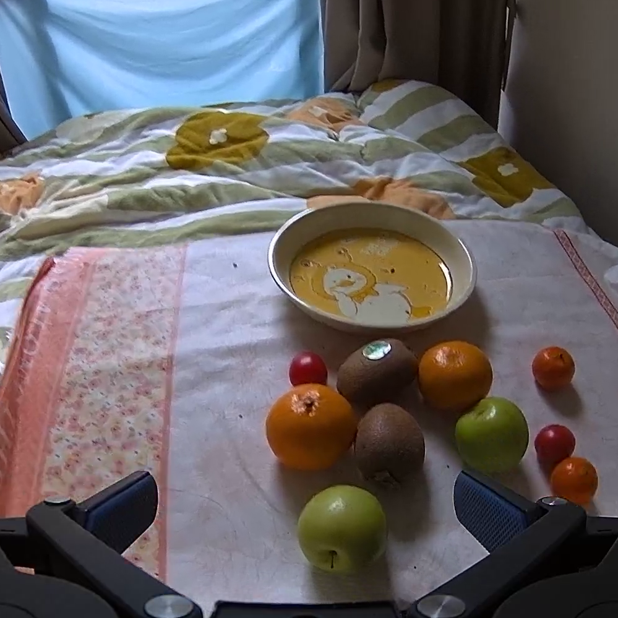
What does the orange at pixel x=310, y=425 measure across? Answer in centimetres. The true width of the orange at pixel x=310, y=425 is 6.0 centimeters.
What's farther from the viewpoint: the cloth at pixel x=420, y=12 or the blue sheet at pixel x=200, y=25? In this photo, of the cloth at pixel x=420, y=12 and the blue sheet at pixel x=200, y=25, the more distant one is the blue sheet.
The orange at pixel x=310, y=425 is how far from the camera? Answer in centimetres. From the lens, the orange at pixel x=310, y=425 is about 29.7 centimeters away.
